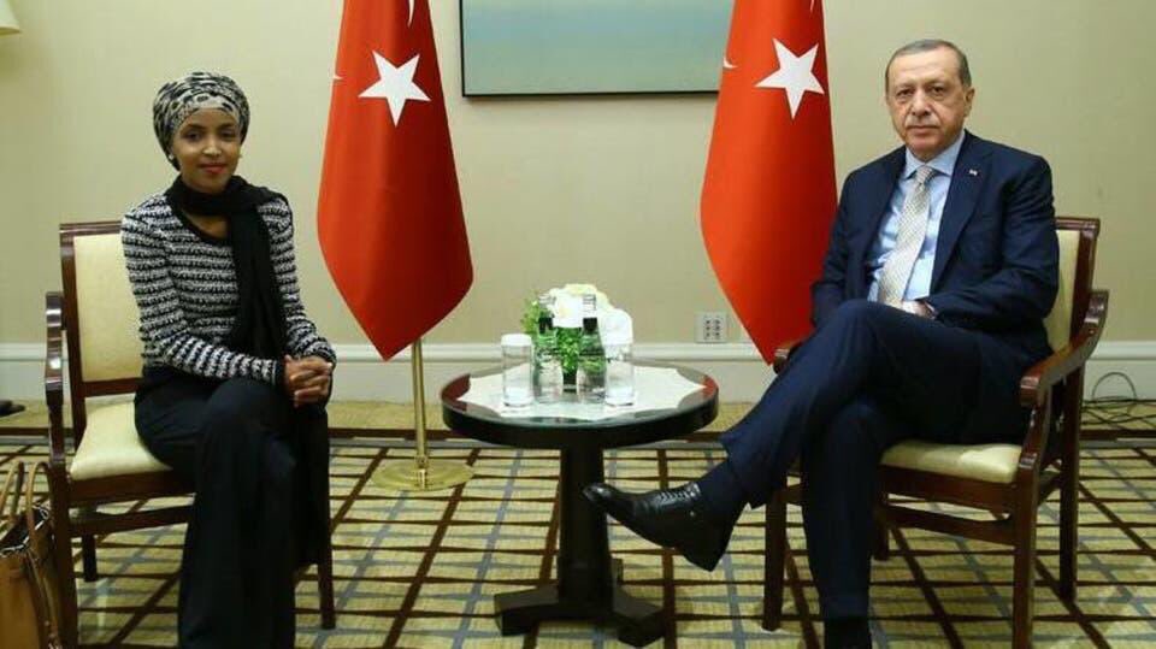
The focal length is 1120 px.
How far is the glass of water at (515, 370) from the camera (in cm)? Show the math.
Edge pixels: (516, 332), (519, 407)
True size ≈ 16.5 cm
Size in the image = √((519 - 516)² + (407 - 332)²) = 75 px
Distance = focal length · true size / size in the image = 1120 · 16.5 / 75 = 246.4 cm
